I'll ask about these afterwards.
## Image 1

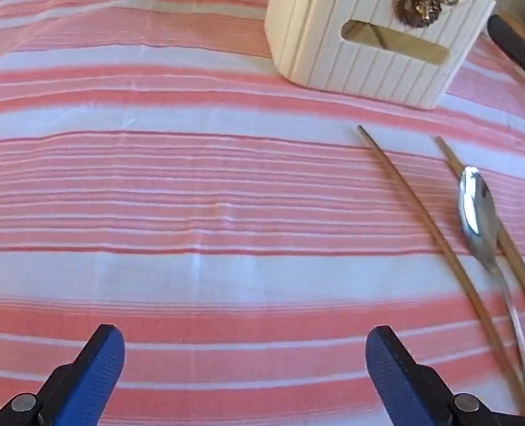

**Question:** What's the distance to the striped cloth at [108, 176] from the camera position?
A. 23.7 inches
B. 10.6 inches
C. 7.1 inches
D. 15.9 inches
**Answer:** C

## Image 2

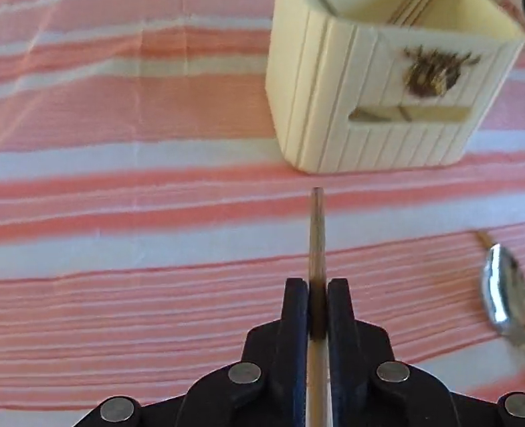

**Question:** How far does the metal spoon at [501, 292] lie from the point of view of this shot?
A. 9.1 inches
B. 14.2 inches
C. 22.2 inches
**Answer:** A

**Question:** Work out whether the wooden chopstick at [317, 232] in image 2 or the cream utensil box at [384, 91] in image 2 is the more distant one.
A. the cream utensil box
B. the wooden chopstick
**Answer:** A

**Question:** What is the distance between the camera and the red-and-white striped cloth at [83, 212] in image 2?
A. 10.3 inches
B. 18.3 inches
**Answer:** A

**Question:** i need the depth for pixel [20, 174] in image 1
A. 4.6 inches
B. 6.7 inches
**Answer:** B

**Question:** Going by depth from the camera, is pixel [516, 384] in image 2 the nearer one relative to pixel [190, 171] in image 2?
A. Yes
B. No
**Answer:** A

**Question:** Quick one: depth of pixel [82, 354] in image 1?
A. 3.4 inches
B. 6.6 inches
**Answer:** A

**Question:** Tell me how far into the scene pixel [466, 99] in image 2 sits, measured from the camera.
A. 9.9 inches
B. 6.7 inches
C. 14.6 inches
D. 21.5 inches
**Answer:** A

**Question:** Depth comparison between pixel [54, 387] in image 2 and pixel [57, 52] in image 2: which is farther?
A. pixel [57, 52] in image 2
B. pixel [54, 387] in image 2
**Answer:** A

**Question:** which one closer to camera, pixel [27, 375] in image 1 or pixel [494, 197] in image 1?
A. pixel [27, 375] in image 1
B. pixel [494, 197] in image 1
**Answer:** A

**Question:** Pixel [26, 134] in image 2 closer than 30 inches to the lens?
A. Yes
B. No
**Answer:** A

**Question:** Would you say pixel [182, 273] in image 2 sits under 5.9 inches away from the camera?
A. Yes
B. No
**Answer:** B

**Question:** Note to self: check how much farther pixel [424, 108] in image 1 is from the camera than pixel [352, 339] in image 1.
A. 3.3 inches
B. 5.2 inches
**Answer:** B

